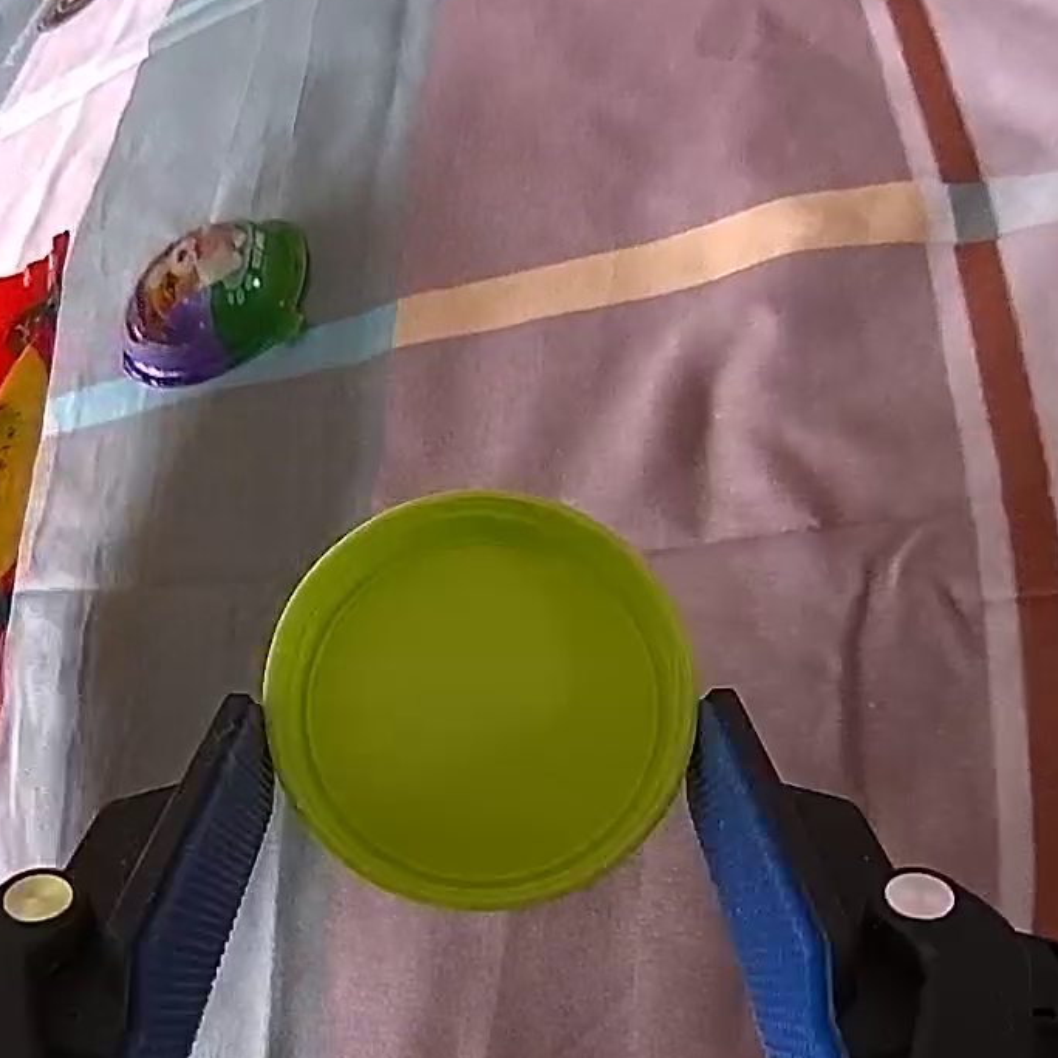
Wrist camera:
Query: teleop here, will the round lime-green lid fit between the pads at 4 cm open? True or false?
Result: false
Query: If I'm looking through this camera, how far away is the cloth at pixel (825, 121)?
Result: Approximately 20.2 cm.
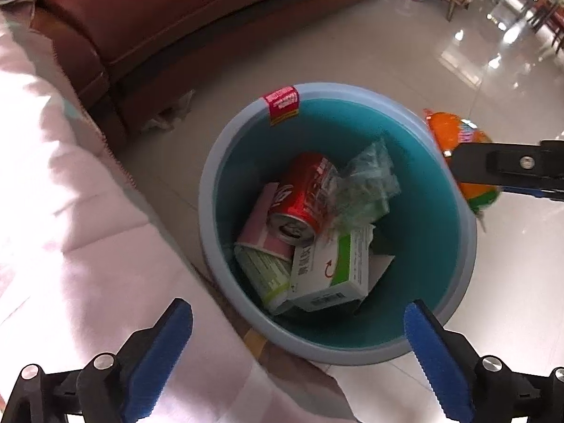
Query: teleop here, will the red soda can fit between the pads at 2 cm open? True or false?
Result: false
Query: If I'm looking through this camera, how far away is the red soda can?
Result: Approximately 27.6 cm.
